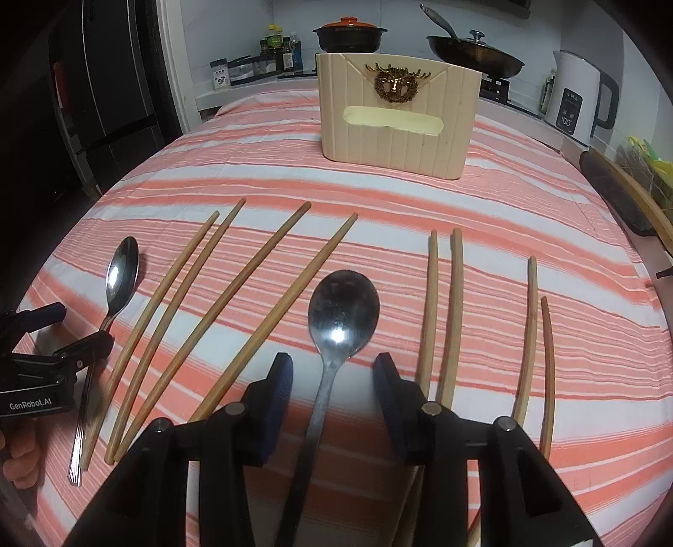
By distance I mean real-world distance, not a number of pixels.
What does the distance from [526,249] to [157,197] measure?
388 mm

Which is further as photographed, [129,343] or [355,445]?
[129,343]

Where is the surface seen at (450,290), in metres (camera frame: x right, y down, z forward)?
(0.072, 0.000, 0.147)

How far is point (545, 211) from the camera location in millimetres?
203

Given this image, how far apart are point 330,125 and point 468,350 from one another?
0.786ft

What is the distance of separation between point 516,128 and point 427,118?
0.441 m

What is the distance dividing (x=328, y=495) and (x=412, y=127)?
0.279 m

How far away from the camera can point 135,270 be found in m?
0.158

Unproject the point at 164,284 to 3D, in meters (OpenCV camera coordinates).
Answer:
(-0.122, -0.005, 0.160)

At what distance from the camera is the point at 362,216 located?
0.636ft

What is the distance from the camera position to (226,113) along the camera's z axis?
49.7 cm

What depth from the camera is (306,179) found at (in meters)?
0.234

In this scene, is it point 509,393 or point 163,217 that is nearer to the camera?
point 509,393

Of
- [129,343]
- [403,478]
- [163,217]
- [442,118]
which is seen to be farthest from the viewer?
[163,217]

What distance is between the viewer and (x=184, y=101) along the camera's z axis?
0.521 metres

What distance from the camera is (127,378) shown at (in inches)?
4.59

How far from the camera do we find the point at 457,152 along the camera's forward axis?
0.206m
